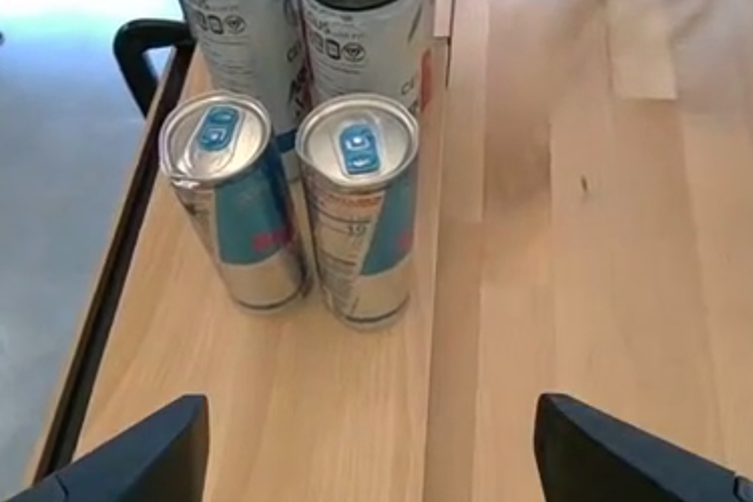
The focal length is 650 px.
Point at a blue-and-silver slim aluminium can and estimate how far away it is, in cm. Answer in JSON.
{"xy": [221, 161], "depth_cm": 28.6}
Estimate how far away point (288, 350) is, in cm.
37.9
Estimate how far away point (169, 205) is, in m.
0.45
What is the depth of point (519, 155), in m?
0.48
